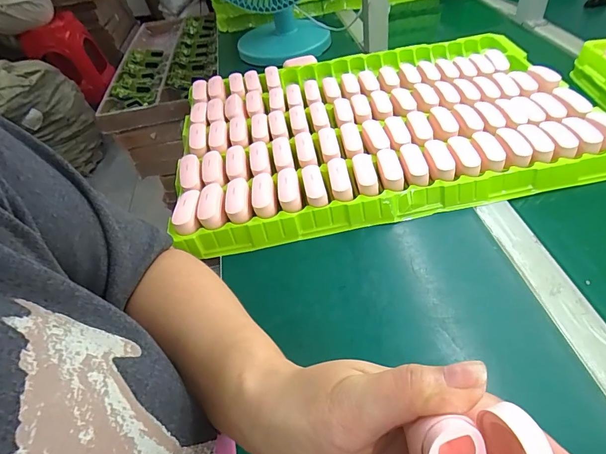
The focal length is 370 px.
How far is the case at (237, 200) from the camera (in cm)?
43.2
